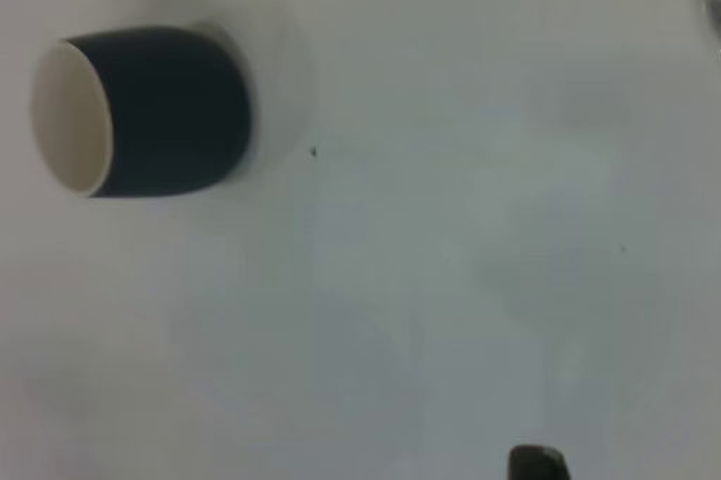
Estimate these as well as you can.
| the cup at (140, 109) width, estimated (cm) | 11.4 |
